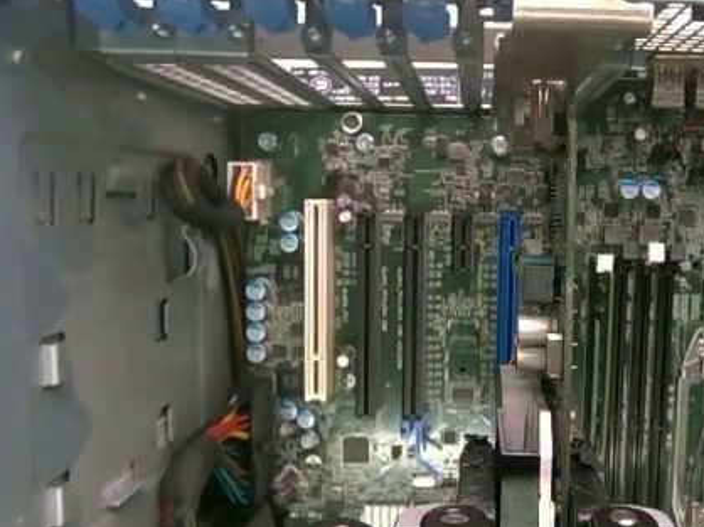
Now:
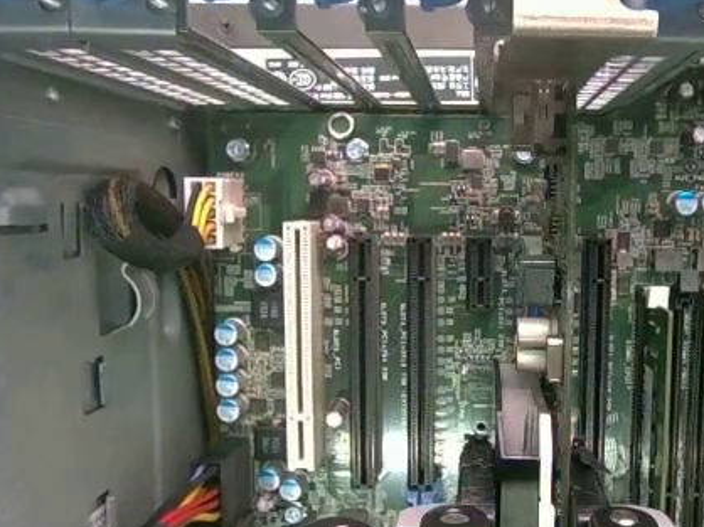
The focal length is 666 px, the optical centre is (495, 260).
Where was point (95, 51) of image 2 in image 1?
[185, 65]
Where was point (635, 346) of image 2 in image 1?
[588, 304]
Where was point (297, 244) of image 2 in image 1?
[315, 218]
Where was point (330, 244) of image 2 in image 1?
[342, 218]
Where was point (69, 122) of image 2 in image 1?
[150, 116]
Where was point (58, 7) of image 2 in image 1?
[166, 36]
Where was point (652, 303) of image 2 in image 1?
[600, 268]
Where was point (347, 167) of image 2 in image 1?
[356, 156]
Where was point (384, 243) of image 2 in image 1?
[386, 219]
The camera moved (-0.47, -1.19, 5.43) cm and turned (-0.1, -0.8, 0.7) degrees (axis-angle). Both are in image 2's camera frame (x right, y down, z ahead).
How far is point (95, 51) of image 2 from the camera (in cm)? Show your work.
In image 1: (185, 65)
Lens distortion: small
Corrected for the turn = (185, 65) rotated by (0.1, 0.8, -0.7) degrees = (194, 69)
Shift in x = 194 − 95 = 99 px
Pixels from centre = 194 − 495 = -301 px
Depth = (focal length × move right − pixels from centre × move ahead) / shift = (666 × (-0.47) − (-301) × 5.43) / 99 = (-313.02 − (-1634.43)) / 99 = 1321.41 / 99 = 13.3 cm
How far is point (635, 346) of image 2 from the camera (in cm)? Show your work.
In image 1: (588, 304)
Lens distortion: small
Corrected for the turn = (588, 304) rotated by (0.1, 0.8, -0.7) degrees = (598, 302)
Shift in y = 302 − 346 = -44 px
Pixels from centre = 302 − 260 = 42 px
Depth = (focal length × move down − pixels from centre × move ahead) / shift = (666 × (-1.19) − 42 × 5.43) / (-44) = (-792.54 − 228.06) / (-44) = -1020.6 / (-44) = 23.2 cm
